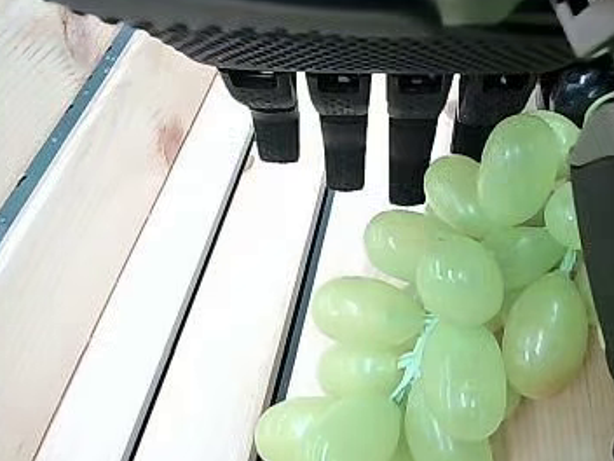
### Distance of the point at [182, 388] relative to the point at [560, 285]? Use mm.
Best guess: 149 mm.

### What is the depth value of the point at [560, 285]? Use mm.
The depth is 141 mm.

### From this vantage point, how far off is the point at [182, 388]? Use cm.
I'd estimate 21.7 cm.

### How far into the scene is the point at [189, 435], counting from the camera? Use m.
About 0.202 m from the camera.

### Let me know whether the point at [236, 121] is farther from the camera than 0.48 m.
nope

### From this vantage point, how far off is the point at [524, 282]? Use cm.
Roughly 14.7 cm.

